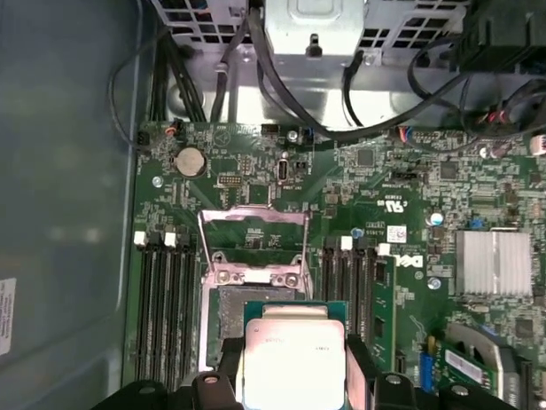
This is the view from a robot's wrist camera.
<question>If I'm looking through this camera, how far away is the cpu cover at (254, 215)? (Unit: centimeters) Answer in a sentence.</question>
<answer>The cpu cover at (254, 215) lies at roughly 23.8 centimeters from the camera.</answer>
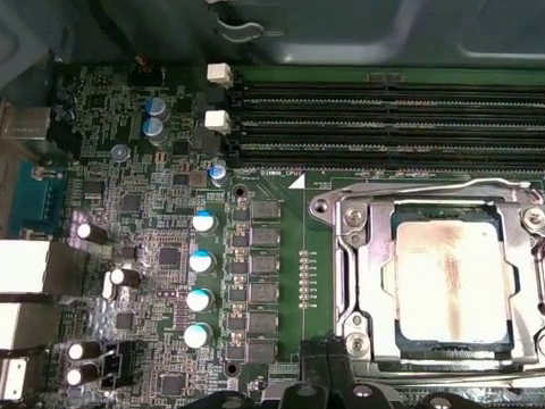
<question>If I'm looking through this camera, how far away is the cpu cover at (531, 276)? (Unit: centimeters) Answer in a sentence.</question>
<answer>The cpu cover at (531, 276) lies at roughly 16.2 centimeters from the camera.</answer>
